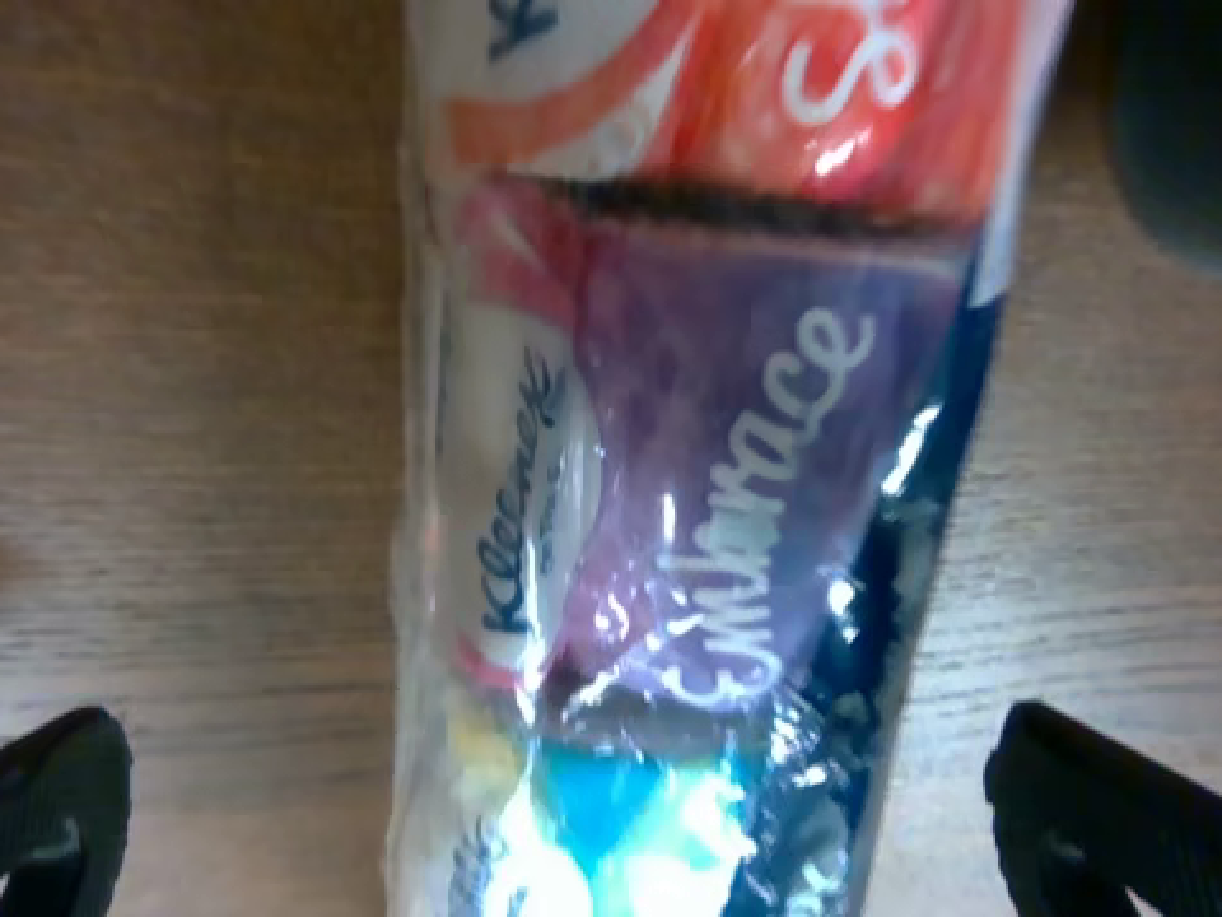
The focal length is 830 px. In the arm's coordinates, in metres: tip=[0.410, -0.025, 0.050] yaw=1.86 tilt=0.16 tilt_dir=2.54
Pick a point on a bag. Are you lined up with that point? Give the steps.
Bag: pixel (716, 174)
Spot straight below the gripper: (581, 753)
Gap right in the picture: about 0.010 m
Gap up in the picture: about 0.063 m
Picture right, in the arm's axes = (cos(yaw), sin(yaw)) = (cos(1.86), sin(1.86)) = (-0.285, 0.958)
Picture up, in the arm's axes = (-sin(yaw), cos(yaw)) = (-0.958, -0.285)
Move = gap right * picture right + gap up * picture up = 0.010 * (-0.285, 0.958) + 0.063 * (-0.958, -0.285) = (-0.063, -0.008) m
Target = tip + move = (0.410, -0.025) + (-0.063, -0.008) = (0.347, -0.033) m
Distance to move = sqrt((-0.063)^2 + (-0.008)^2) = 0.064 m
Lined up (within 0.02 m)? 0.064 >= 0.02, so no
